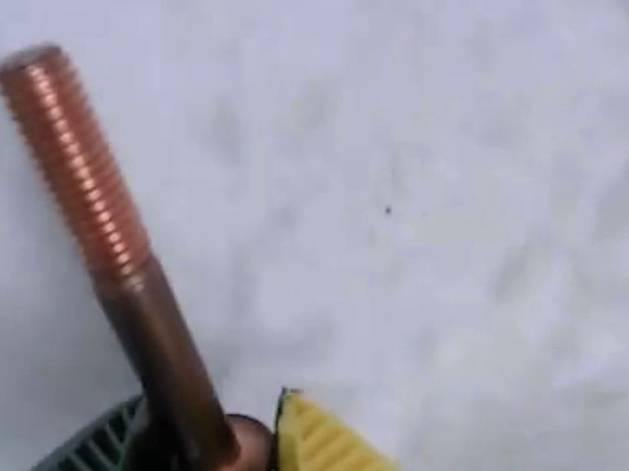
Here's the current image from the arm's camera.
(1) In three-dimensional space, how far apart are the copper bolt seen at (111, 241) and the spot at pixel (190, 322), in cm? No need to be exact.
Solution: 4 centimetres.
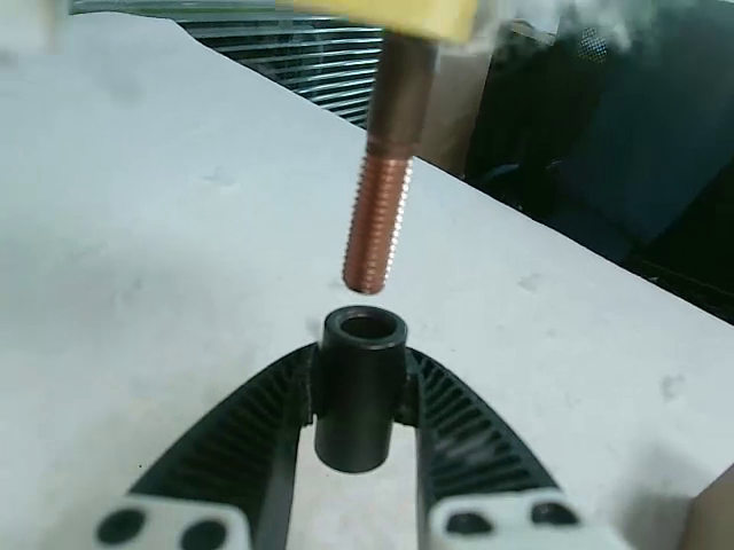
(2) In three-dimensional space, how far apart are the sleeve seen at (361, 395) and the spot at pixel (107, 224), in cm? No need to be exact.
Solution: 27 centimetres.
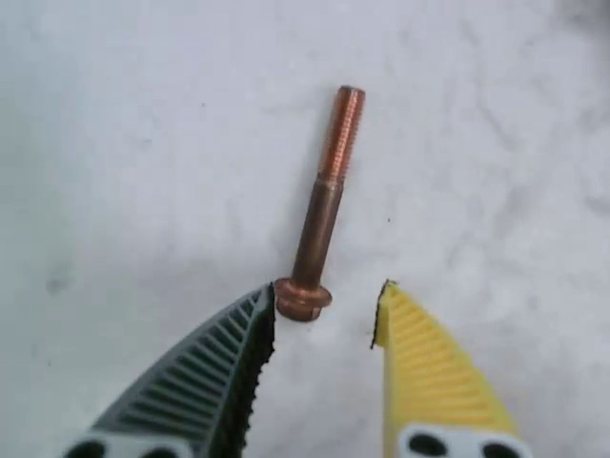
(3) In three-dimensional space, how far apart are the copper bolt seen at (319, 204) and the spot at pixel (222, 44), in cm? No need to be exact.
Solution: 6 centimetres.
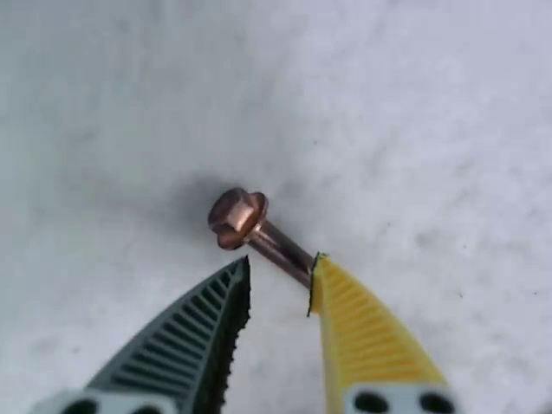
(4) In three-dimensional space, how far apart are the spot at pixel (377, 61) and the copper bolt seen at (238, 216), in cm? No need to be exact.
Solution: 7 centimetres.
